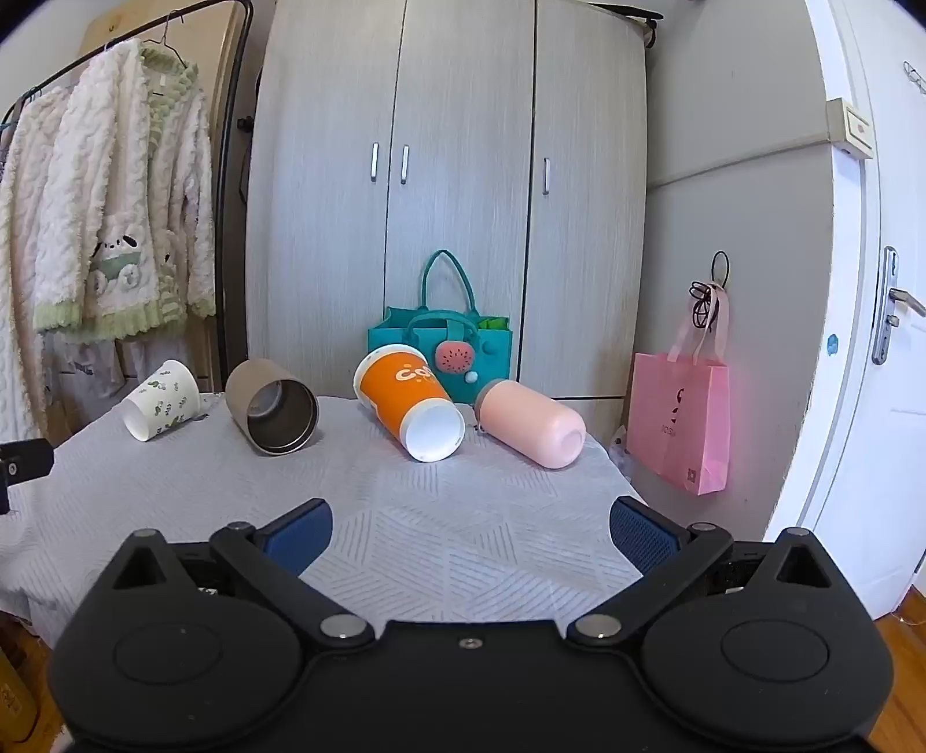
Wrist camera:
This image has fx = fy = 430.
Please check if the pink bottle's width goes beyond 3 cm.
yep
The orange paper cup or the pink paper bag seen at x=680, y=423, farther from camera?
the pink paper bag
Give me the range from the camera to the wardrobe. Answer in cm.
~95.2 cm
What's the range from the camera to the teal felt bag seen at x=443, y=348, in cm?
~85.1 cm
